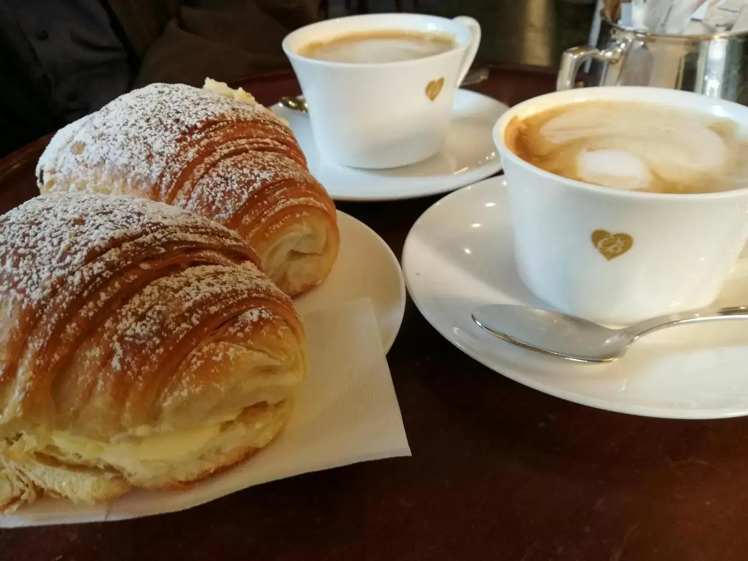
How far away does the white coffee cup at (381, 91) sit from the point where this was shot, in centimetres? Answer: 43
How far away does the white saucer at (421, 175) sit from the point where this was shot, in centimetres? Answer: 44
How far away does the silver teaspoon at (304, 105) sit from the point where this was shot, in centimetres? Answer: 51
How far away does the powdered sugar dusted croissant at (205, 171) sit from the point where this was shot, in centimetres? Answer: 35
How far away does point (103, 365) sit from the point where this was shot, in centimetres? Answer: 28
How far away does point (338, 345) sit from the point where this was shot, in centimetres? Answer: 32
